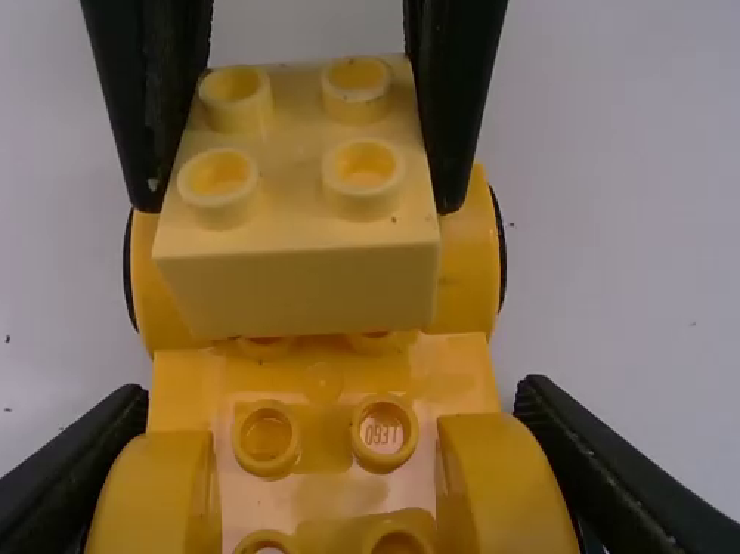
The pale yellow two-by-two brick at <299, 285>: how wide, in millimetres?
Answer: about 32 mm
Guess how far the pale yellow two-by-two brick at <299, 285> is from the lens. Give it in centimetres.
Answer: about 6.9 cm
